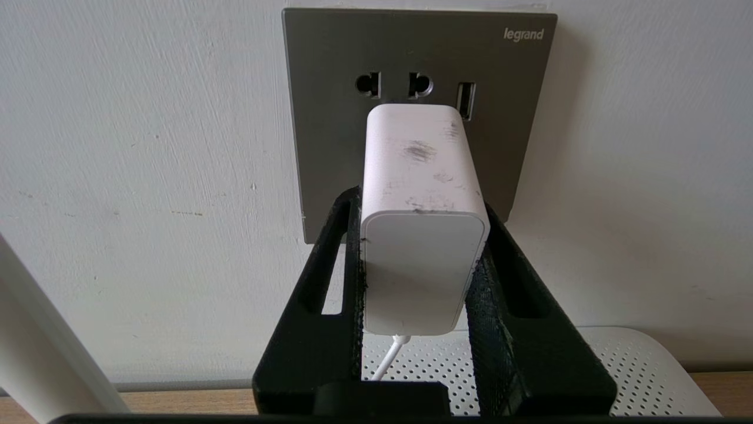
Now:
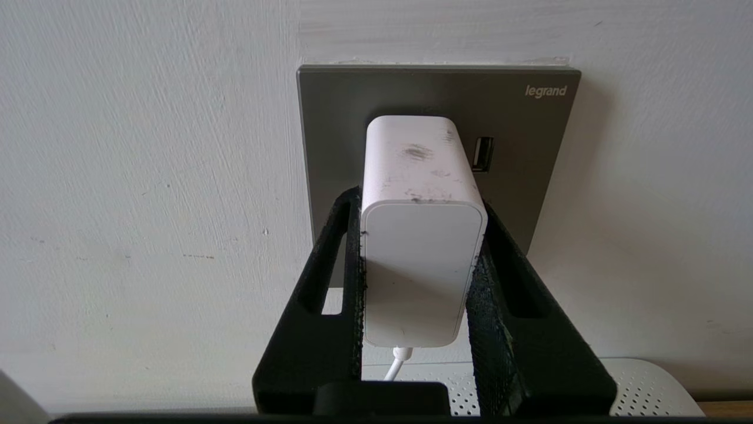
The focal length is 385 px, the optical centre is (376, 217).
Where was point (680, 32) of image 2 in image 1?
out of view
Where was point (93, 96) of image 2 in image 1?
[83, 40]
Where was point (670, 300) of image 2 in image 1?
[655, 262]
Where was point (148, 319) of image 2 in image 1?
[136, 282]
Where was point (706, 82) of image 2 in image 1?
[679, 30]
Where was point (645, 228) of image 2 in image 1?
[627, 184]
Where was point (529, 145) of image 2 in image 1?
[509, 91]
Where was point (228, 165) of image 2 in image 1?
[216, 115]
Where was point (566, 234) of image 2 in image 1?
[550, 189]
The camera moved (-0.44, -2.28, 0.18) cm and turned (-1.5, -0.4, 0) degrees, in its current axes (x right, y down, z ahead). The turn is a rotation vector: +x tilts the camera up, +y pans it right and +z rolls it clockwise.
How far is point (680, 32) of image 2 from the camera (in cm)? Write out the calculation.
In image 1: out of view, so can't triangulate
Depth by eye ≈ 11.8 cm
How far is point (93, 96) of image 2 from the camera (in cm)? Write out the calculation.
In image 1: (83, 40)
Lens distortion: small
Without the rotation = (83, 40) rotated by (1.5, 0.4, 0) degrees = (84, 29)
Shift in y = 29 − 96 = -67 px
Pixels from centre = 29 − 217 = -188 px
Depth = (focal length × move down − pixels from centre × move ahead) ÷ shift = (385 × (-2.28) − (-188) × 0.18) ÷ (-67) = (-877.8 − (-33.84)) ÷ (-67) = -843.96 ÷ (-67) = 12.6 cm
